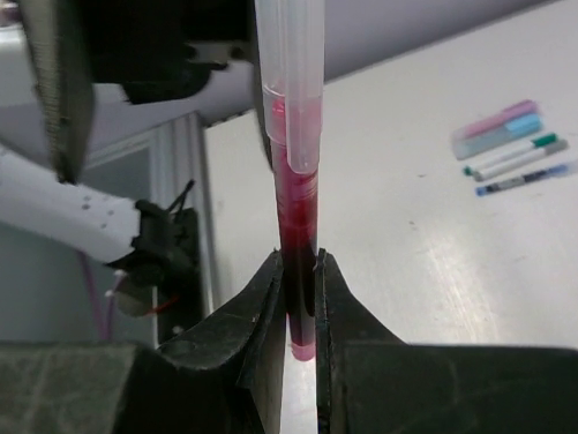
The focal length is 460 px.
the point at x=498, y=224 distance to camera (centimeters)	55
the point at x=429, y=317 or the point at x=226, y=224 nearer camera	point at x=429, y=317
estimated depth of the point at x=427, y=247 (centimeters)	56
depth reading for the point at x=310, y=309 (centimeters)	10
